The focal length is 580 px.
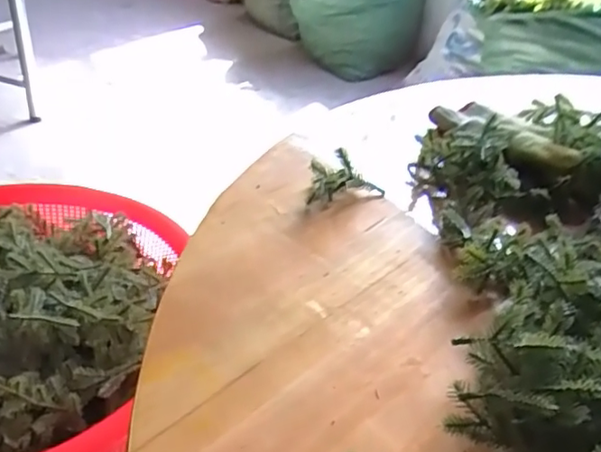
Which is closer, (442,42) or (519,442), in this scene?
(519,442)

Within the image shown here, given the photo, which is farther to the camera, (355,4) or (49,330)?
(355,4)

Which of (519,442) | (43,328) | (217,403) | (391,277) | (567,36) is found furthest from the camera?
(567,36)

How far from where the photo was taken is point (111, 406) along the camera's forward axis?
49.0 cm

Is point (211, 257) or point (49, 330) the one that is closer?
point (211, 257)

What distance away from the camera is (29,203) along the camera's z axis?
2.347 ft

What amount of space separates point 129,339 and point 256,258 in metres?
0.181

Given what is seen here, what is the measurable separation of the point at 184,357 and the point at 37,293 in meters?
0.218

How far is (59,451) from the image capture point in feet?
1.431

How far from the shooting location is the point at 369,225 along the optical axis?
488 millimetres

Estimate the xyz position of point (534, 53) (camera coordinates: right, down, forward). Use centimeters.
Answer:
(80.4, -59.0, 199.7)

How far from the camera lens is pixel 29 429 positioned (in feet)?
1.494

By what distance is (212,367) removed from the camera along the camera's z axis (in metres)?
0.346

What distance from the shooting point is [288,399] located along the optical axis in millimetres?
332

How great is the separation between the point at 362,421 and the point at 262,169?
10.88 inches

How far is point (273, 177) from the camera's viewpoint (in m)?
0.531

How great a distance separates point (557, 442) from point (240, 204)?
0.306 m

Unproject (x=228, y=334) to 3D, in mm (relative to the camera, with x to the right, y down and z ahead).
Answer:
(-46, 69, 371)

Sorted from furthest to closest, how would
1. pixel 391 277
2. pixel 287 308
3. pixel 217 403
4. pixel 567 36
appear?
1. pixel 567 36
2. pixel 391 277
3. pixel 287 308
4. pixel 217 403

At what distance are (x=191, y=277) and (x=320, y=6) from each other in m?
2.378

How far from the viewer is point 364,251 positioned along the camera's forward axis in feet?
1.499

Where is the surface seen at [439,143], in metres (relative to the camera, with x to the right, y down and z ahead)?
(0.134, -0.079, 0.560)

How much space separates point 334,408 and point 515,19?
1979 millimetres
